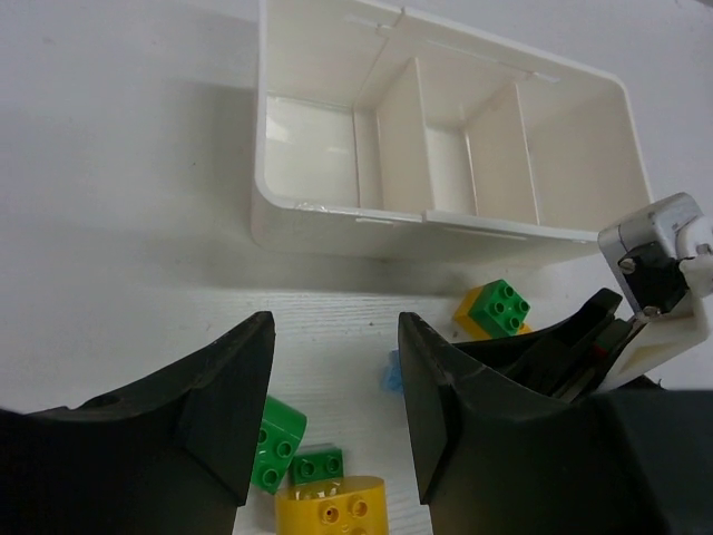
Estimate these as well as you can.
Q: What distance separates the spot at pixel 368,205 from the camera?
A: 32.8 centimeters
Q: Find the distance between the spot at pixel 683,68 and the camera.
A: 58.0 centimeters
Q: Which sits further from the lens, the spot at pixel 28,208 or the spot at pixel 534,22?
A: The spot at pixel 534,22
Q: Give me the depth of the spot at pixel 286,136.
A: 31.7 centimeters
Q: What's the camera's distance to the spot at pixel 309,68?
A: 30.2 centimeters
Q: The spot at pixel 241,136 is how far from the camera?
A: 30.6 centimeters
